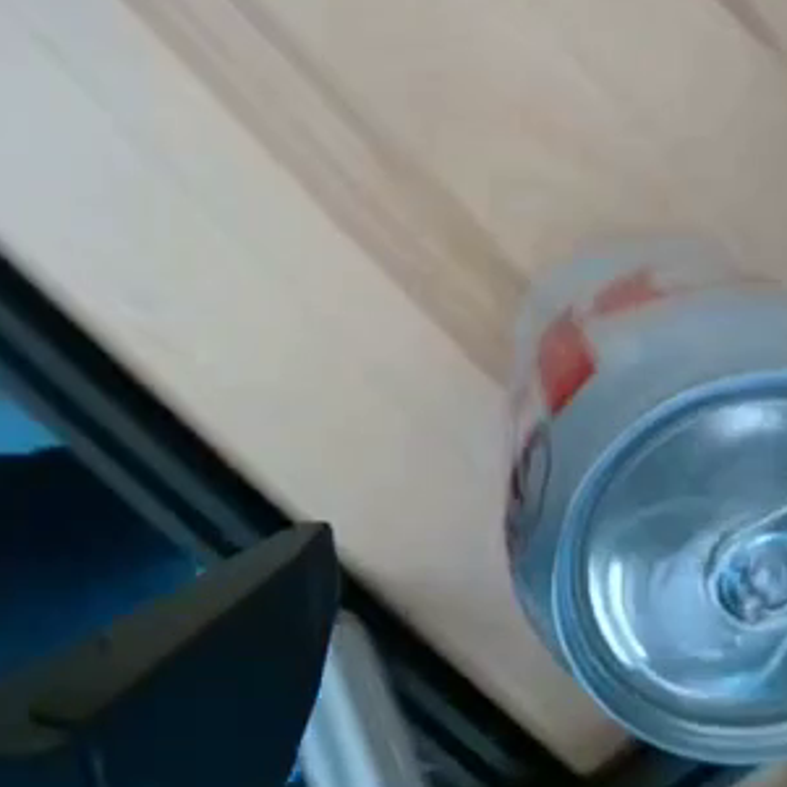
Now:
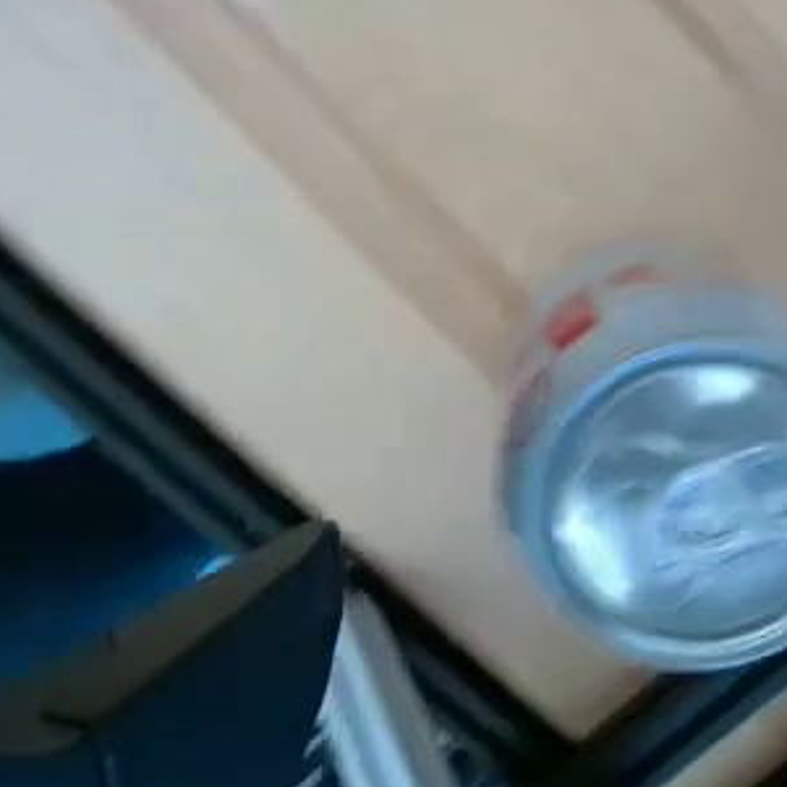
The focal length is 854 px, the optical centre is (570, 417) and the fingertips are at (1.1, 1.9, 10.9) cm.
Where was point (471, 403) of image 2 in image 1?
[474, 406]
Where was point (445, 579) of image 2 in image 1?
[440, 598]
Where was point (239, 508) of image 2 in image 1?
[218, 518]
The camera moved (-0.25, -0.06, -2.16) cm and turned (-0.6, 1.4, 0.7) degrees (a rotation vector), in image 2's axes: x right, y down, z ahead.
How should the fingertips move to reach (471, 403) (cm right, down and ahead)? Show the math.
In image 1: (474, 406)
Lens distortion: small
Corrected for the turn = (474, 406) rotated by (0.6, -1.4, -0.7) degrees = (453, 398)
Parallax in x = 453 - 471 = -18 px
Pixels from centre = 453 - 570 = -117 px
Depth = (focal length * move right - pixels from centre * move ahead) / parallax = (854 * (-0.25) - (-117) * (-2.16)) / (-18) = (-213.5 - 252.72) / (-18) = -466.22 / (-18) = 25.9 cm
Right of the camera = (x - centre x) * depth / focal length = (471 - 570) * 25.9 / 854 = -3.0 cm
Down from the camera = (y - centre y) * depth / focal length = (403 - 417) * 25.9 / 854 = -0.4 cm
From the fingertips = (right, down, depth) - fingertips = (-3.0, -0.4, 25.9) - (1.1, 1.9, 10.9) = (-4.1, -2.3, 15.0) cm
Would closing now pinch that exact spot? no
